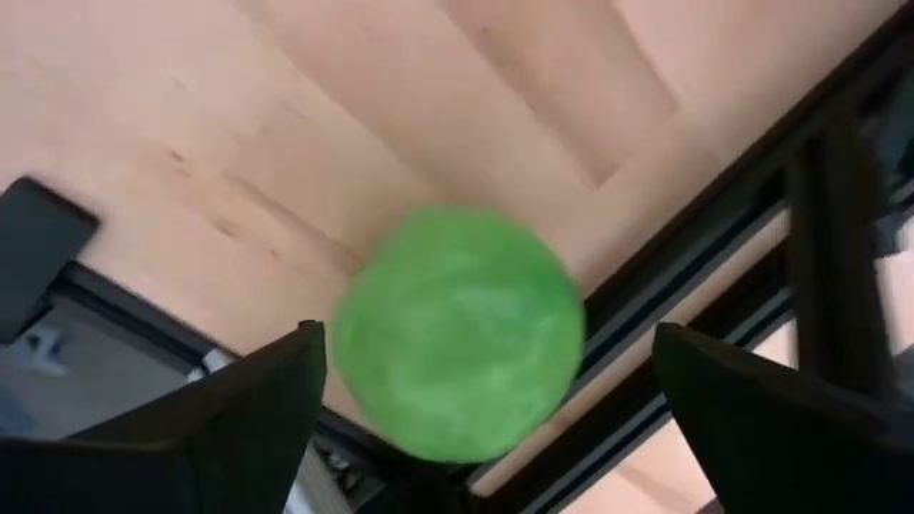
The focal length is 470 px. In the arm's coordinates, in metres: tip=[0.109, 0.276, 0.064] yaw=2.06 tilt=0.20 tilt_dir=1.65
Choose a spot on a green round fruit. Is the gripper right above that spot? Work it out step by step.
Green round fruit: pixel (457, 336)
Going straight down, the gripper lands at: (476, 285)
Error right in the picture ≈ -0.006 m
Error up in the picture ≈ -0.014 m
Picture right, in the arm's axes = (cos(yaw), sin(yaw)) = (cos(2.06), sin(2.06)) = (-0.470, 0.883)
Picture up, in the arm's axes = (-sin(yaw), cos(yaw)) = (-0.883, -0.470)
Move = error right × picture right + error up × picture up = -0.006 × (-0.470, 0.883) + (-0.014) × (-0.883, -0.470) = (0.015, 0.001) m
Target = tip + move = (0.109, 0.276) + (0.015, 0.001) = (0.124, 0.277) m
Distance to move = √(0.015² + 0.001²) = 0.015 m
Lined up (within 0.02 m)? 0.015 < 0.02, so yes
